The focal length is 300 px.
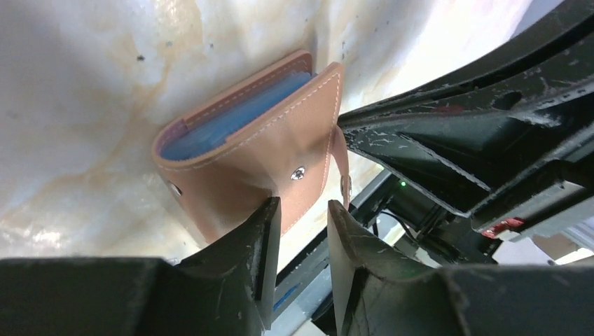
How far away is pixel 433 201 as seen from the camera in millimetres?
398

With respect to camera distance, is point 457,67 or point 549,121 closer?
point 549,121

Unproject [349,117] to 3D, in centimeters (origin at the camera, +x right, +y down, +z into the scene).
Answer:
(2.5, -2.6, 15.6)

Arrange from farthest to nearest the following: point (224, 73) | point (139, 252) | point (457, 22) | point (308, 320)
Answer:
point (308, 320)
point (457, 22)
point (139, 252)
point (224, 73)

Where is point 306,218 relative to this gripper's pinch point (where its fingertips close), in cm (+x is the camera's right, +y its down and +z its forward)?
(0.4, 2.5, 11.7)

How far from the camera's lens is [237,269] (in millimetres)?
65

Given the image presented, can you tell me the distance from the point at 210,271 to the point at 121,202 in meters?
0.061

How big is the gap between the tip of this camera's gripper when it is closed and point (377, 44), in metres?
0.098

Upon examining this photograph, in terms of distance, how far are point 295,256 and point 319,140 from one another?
224mm

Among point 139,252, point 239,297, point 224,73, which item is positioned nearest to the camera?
point 239,297

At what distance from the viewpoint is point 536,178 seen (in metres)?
0.118

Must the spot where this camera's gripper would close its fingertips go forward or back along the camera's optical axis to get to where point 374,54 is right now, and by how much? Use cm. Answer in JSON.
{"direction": "forward", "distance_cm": 2.2}

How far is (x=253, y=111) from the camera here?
11.0 centimetres

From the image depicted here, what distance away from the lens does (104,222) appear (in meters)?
0.105

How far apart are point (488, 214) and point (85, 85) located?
0.161 metres

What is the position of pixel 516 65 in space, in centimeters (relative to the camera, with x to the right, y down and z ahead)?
(8.5, -4.0, 11.8)

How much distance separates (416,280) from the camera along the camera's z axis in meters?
0.040

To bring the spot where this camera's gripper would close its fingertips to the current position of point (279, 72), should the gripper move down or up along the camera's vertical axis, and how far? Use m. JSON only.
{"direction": "up", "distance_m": 0.057}

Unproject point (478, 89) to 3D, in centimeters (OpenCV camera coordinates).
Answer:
(7.1, -3.2, 12.1)

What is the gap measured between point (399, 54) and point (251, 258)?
0.555 feet

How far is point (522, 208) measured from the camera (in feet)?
0.409

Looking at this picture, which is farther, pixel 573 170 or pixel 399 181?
pixel 399 181

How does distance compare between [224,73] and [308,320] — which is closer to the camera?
[224,73]

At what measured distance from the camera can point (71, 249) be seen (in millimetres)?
102

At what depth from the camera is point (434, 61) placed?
254mm

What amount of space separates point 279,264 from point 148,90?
9.76 inches

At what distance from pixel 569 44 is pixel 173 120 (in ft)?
0.467
